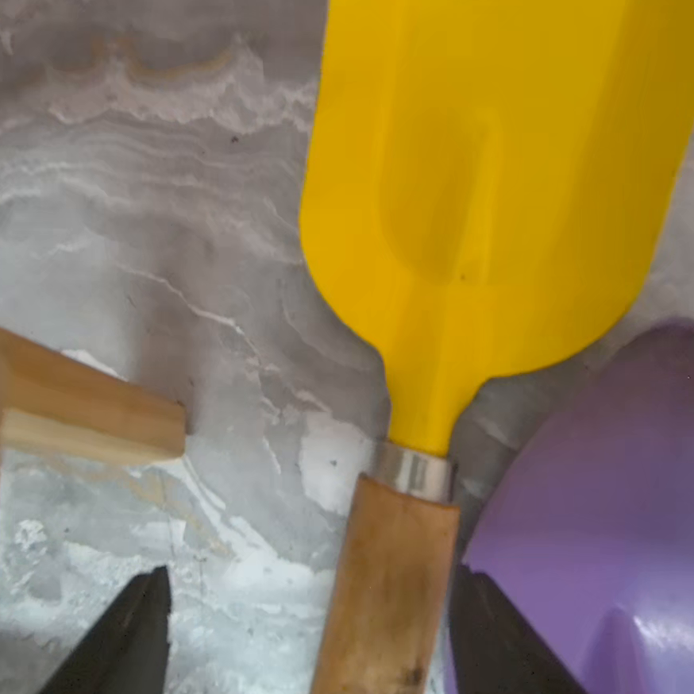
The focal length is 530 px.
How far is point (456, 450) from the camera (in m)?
0.119
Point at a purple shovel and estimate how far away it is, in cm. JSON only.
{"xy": [656, 529], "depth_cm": 10.1}
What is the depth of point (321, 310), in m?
0.125
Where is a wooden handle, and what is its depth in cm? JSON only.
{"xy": [375, 620], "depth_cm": 10.2}
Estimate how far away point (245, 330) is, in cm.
12.8
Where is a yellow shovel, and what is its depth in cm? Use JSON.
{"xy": [507, 142], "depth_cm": 11.0}
